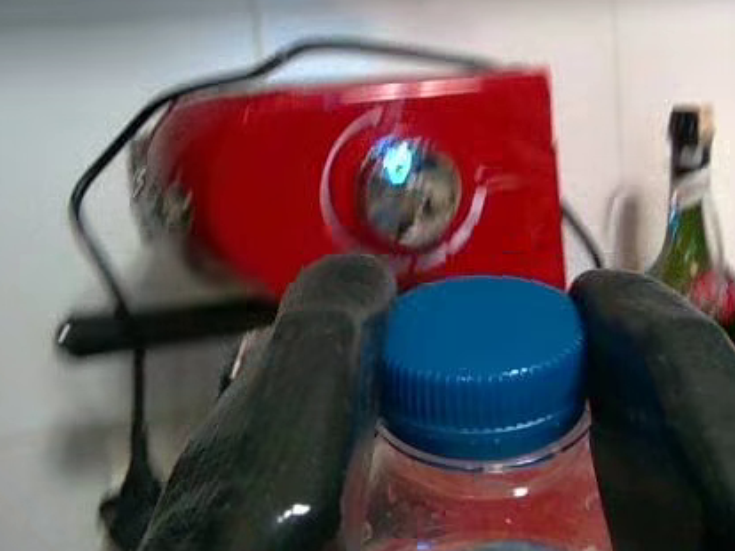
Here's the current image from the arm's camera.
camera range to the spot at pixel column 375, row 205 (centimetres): 32.8
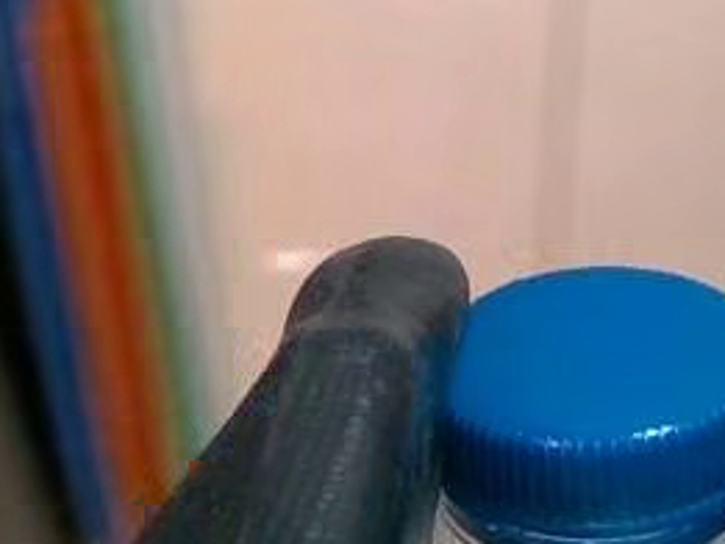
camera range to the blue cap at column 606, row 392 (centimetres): 8.6
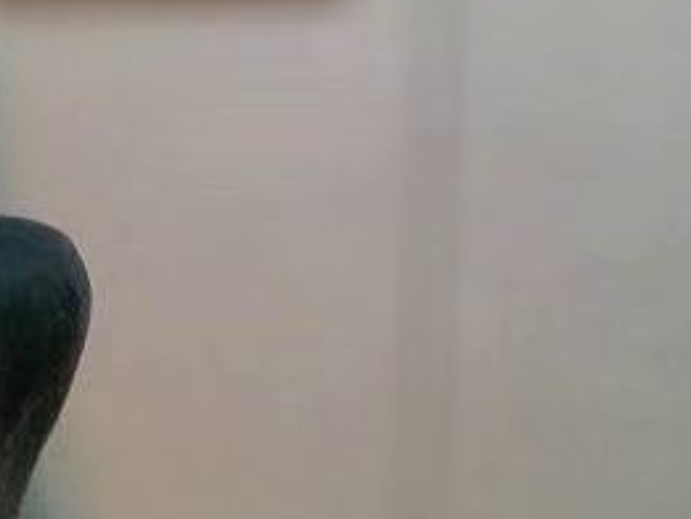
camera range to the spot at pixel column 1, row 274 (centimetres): 8.7
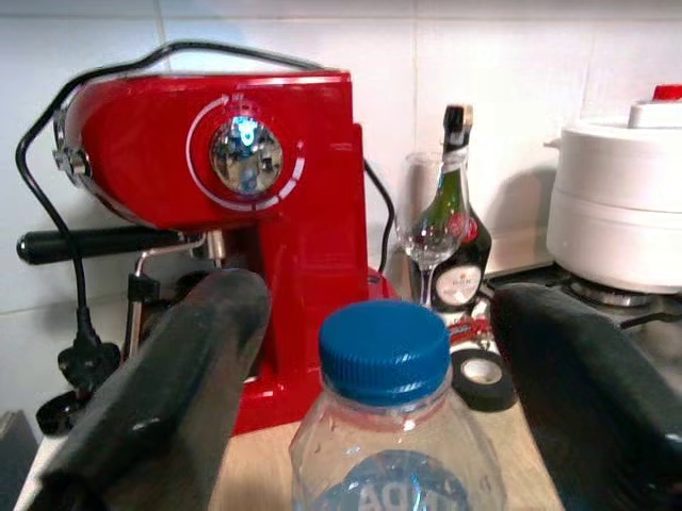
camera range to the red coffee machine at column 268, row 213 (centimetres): 30.4
